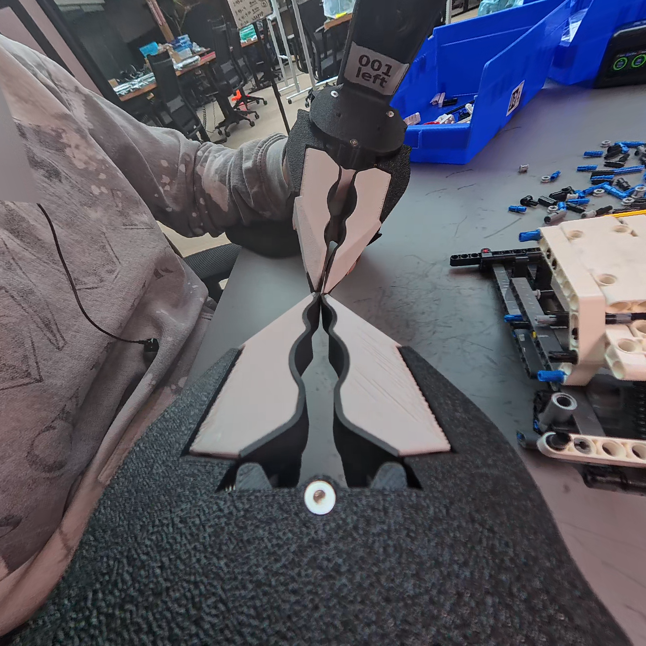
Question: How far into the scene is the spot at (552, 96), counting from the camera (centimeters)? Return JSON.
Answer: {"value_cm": 42.2}

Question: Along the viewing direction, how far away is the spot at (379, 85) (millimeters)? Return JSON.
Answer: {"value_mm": 196}

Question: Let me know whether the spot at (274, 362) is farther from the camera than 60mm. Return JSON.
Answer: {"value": true}

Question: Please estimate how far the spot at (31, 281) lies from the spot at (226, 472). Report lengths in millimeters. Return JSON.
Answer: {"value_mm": 245}

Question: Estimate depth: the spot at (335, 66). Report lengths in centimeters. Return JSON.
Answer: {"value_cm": 261.2}

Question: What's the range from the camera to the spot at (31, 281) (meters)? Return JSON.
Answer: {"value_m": 0.198}

